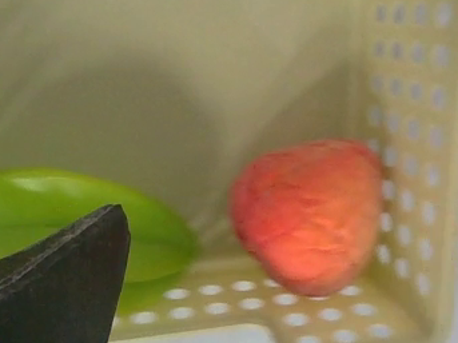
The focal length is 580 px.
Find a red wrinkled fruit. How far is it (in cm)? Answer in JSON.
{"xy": [305, 208], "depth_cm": 21.6}
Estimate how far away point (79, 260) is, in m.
0.114
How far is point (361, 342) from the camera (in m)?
0.218
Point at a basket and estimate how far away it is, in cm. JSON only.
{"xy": [127, 3], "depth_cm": 23.6}
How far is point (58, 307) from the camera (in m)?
0.104
